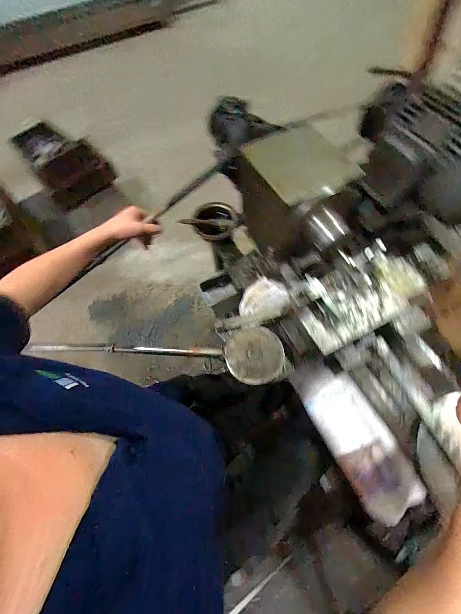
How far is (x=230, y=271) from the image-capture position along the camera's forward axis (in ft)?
2.484

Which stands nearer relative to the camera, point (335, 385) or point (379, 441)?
point (379, 441)

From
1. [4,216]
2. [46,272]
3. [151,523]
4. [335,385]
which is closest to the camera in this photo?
[151,523]

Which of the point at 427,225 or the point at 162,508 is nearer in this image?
the point at 162,508

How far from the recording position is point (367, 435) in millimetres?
506

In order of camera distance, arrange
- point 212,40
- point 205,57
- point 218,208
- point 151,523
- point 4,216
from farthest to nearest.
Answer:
point 4,216, point 218,208, point 205,57, point 212,40, point 151,523

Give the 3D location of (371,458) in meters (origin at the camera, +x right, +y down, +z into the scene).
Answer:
(0.266, 0.284, 0.492)

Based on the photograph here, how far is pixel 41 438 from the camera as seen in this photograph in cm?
18.7

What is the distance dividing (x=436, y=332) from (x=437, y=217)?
0.276 metres

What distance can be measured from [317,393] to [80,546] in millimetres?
466

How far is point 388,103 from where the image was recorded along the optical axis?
660 millimetres

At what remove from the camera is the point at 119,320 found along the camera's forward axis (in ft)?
5.024

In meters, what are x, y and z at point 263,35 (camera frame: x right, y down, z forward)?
(0.047, -0.388, 0.374)

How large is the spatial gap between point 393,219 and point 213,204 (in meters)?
0.484

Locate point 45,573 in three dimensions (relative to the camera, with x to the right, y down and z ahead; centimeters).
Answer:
(-9.7, 14.0, 13.8)

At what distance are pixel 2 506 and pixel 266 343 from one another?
0.377 meters

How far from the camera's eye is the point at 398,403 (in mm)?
446

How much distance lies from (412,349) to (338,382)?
0.499ft

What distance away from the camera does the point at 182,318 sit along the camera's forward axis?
152.3 cm

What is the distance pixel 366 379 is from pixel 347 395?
8.6cm

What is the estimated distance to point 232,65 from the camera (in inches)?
15.38

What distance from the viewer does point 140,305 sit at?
154.5 centimetres

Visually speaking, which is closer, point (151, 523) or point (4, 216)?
point (151, 523)
